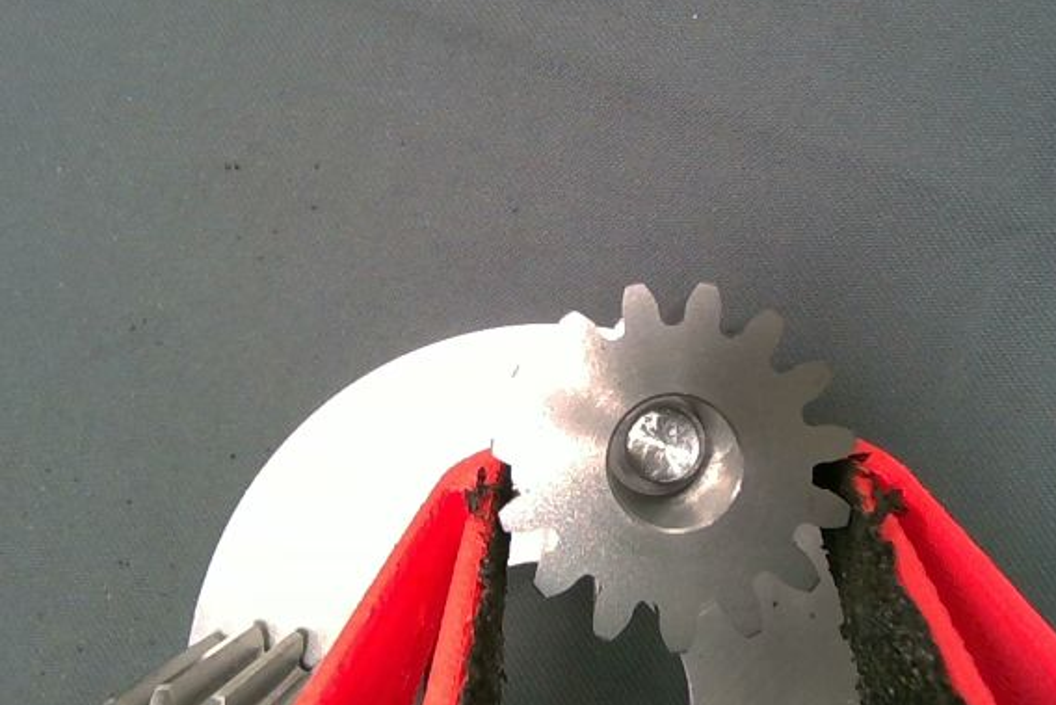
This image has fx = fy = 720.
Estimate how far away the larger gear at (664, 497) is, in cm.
7.8
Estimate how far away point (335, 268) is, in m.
0.15
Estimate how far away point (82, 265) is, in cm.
14.9
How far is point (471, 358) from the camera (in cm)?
13.7
